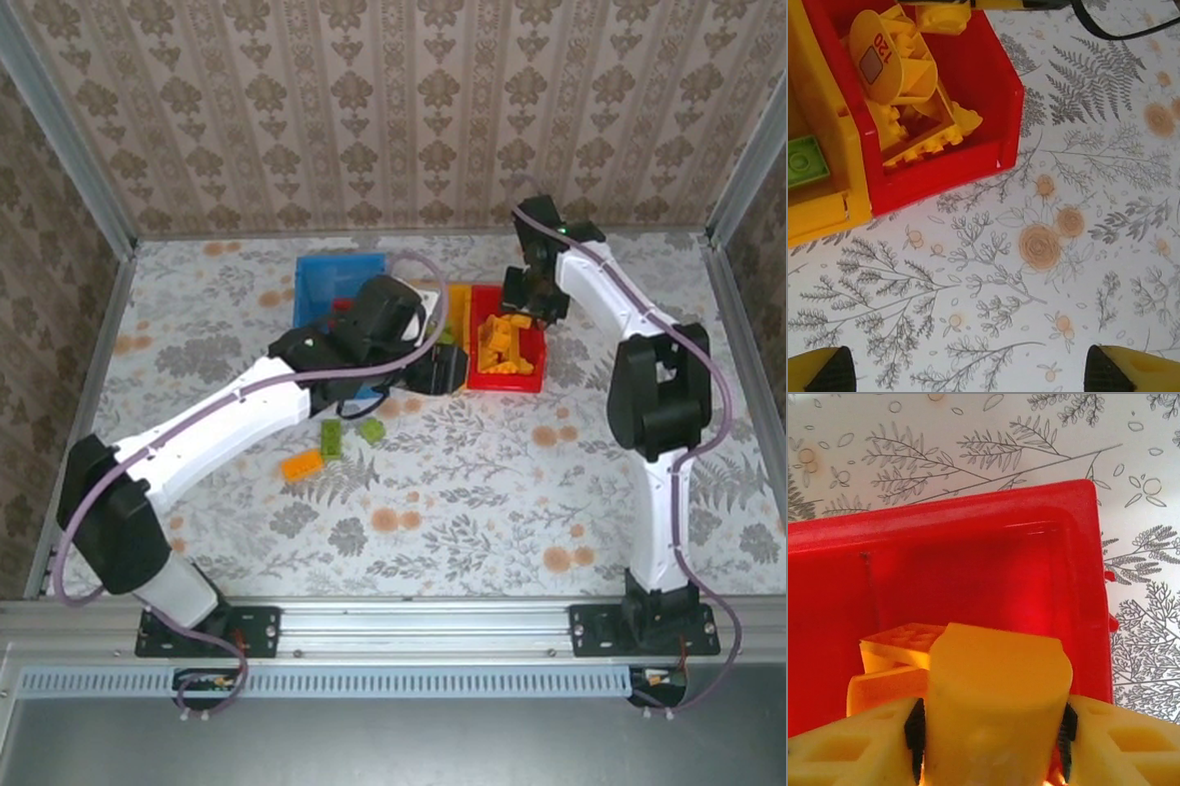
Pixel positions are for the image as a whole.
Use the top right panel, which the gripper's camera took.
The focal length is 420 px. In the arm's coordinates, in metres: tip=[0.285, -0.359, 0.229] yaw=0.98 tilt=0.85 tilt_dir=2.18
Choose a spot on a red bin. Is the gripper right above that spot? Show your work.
Red bin: at (969, 158)
Going straight down, the gripper lands at: (850, 358)
Gap right in the image: about 0.068 m
Gap up in the image: about 0.136 m
Image right, in the arm's axes = (cos(yaw), sin(yaw)) = (cos(0.98), sin(0.98)) = (0.557, 0.830)
Image up, in the arm's axes = (-sin(yaw), cos(yaw)) = (-0.830, 0.557)
Move = gap right * image right + gap up * image up = 0.068 * (0.557, 0.830) + 0.136 * (-0.830, 0.557) = (-0.075, 0.132) m
Goal = tip + move = (0.285, -0.359) + (-0.075, 0.132) = (0.210, -0.227) m
Distance to move = sqrt((-0.075)^2 + 0.132^2) = 0.152 m
Lined up (within 0.02 m)? 0.152 >= 0.02, so no
